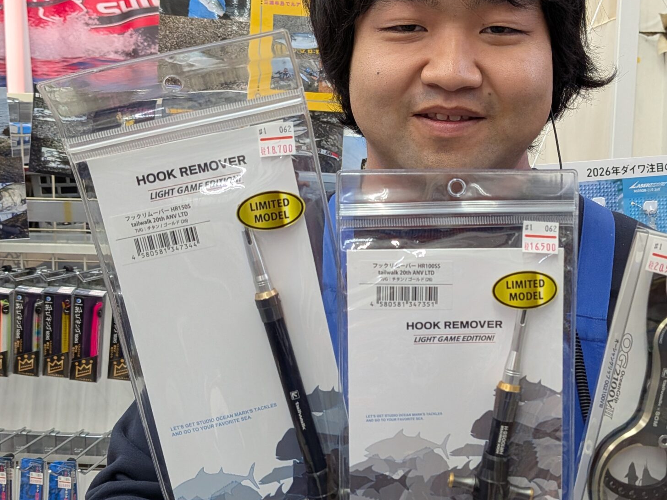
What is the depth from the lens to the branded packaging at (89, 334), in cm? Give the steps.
Edge pixels: (89, 288), (81, 381)
True span across the line of sight ≈ 12.3 cm
Apparent span = √((89 − 81)² + (381 − 288)²) = 93 px
Focal length ≈ 810 px
Depth = focal length × true span ÷ apparent span = 810 × 12.3 ÷ 93 = 107.1 cm
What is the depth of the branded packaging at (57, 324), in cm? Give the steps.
Edge pixels: (59, 285), (53, 376)
True span across the line of sight ≈ 12.6 cm
Apparent span = √((59 − 53)² + (376 − 285)²) = 91 px
Depth = focal length × true span ÷ apparent span = 810 × 12.6 ÷ 91 = 112.2 cm
